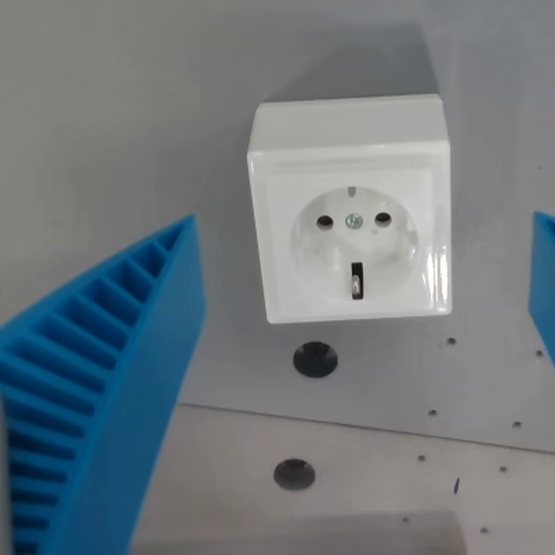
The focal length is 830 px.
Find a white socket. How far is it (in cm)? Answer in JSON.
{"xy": [351, 174], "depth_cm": 25.1}
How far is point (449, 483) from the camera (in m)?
0.37
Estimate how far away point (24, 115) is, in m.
0.29
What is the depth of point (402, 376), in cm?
34.1
